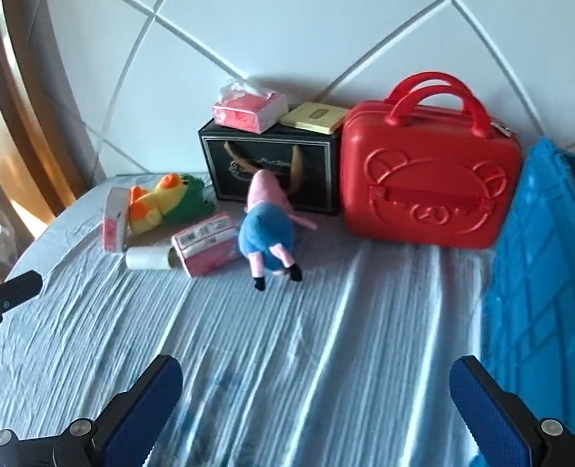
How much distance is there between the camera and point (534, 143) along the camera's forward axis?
57.8cm

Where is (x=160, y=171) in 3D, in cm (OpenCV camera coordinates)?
(-32.4, -16.1, 77.5)

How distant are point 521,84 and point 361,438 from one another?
2.414 ft

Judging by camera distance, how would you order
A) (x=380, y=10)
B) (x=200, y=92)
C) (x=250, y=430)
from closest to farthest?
(x=250, y=430) < (x=380, y=10) < (x=200, y=92)

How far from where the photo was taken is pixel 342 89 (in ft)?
1.963

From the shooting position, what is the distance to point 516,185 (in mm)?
419

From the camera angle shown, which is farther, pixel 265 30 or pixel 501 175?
pixel 265 30

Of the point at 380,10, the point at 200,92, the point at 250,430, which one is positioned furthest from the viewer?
the point at 200,92

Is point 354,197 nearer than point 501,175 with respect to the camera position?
No

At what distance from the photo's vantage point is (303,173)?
600 millimetres

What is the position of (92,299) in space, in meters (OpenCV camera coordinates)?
(-0.402, 0.124, 0.566)

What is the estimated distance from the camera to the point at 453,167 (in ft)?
1.439

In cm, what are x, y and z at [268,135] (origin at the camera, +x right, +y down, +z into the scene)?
(-3.6, -17.6, 56.5)

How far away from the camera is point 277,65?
0.562 metres

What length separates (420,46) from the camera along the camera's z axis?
1.708 ft

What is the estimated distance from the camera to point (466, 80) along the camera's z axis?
0.549 meters

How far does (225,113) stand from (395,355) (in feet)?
1.655

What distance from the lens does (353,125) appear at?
1.537 ft

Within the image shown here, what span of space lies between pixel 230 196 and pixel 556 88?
784 millimetres

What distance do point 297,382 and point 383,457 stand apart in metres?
0.163

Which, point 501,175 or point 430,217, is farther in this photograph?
point 430,217

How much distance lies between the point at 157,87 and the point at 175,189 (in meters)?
0.228

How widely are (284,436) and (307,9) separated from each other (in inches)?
26.99
